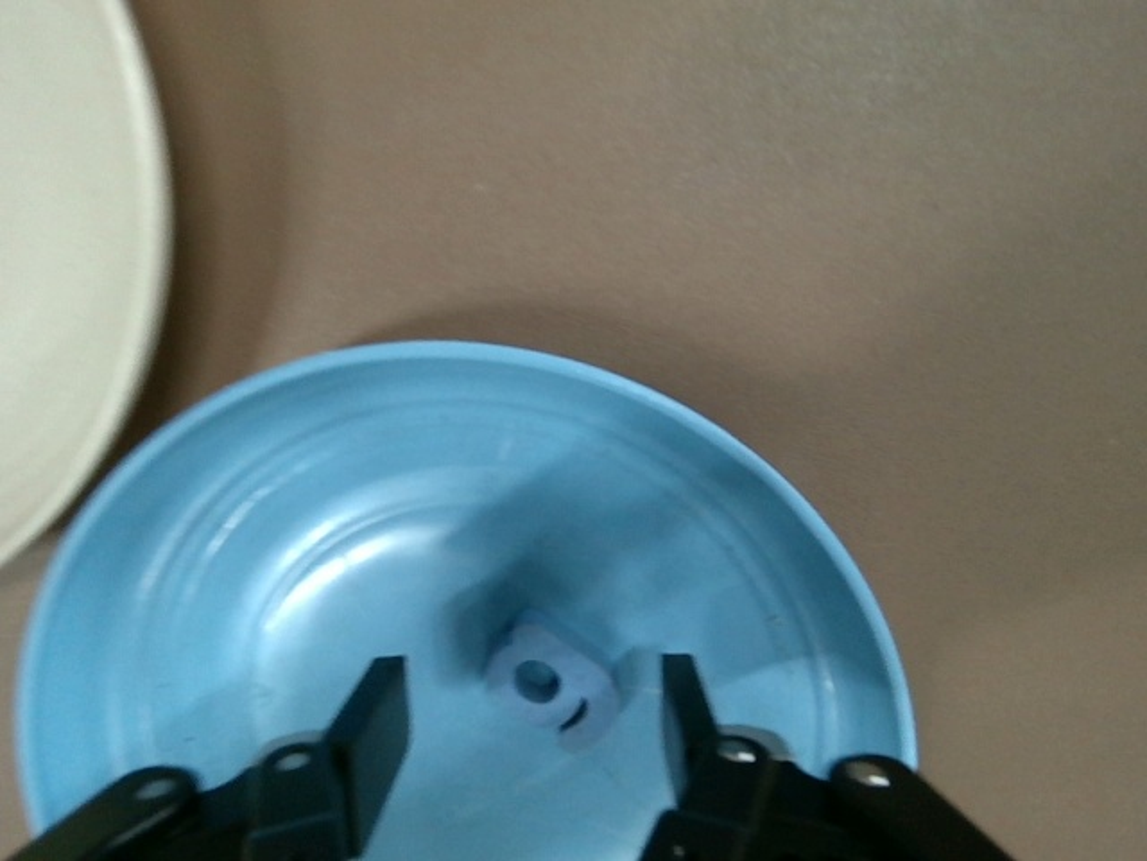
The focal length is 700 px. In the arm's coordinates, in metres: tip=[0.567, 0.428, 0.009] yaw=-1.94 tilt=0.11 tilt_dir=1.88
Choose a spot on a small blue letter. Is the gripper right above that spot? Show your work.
Small blue letter: at (547, 682)
Spot straight below the gripper: (531, 686)
Gap right in the picture ≈ 0.004 m
Gap up in the picture ≈ -0.001 m
Picture right, in the arm's axes = (cos(yaw), sin(yaw)) = (cos(-1.94), sin(-1.94)) = (-0.361, -0.933)
Picture up, in the arm's axes = (-sin(yaw), cos(yaw)) = (0.933, -0.361)
Move = gap right · picture right + gap up · picture up = 0.004 · (-0.361, -0.933) + (-0.001) · (0.933, -0.361) = (-0.002, -0.003) m
Target = tip + move = (0.567, 0.428) + (-0.002, -0.003) = (0.565, 0.425) m
Distance to move = √((-0.002)² + (-0.003)²) = 0.004 m
Lined up (within 0.02 m)? 0.004 < 0.02, so yes
